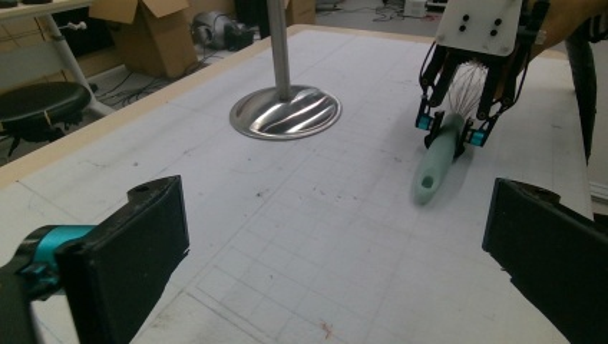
Question: Of the two, the spot at pixel [240, 271] and the handle at [439, 154], which is closest to the camera?
[A] the spot at pixel [240, 271]
[B] the handle at [439, 154]
Answer: [A]

Question: Measure how far the handle at [439, 154] and the spot at pixel [357, 86] are from each other.
[A] 0.111 metres
[B] 0.213 metres
[C] 0.781 metres
[D] 0.408 metres
Answer: [B]

Question: Say the depth of the spot at pixel [403, 151].
[A] 0.569 metres
[B] 0.335 metres
[C] 0.198 metres
[D] 0.117 metres
Answer: [B]

Question: I wonder if the spot at pixel [554, 72] is further away from the camera than the spot at pixel [416, 214].
[A] No
[B] Yes
Answer: [B]

Question: Pick the nearer of the spot at pixel [357, 86] and the spot at pixel [217, 198].
[A] the spot at pixel [357, 86]
[B] the spot at pixel [217, 198]
Answer: [B]

Question: Could you estimate how far the spot at pixel [207, 58] is from the camera?
[A] 2.357 metres
[B] 1.176 metres
Answer: [A]

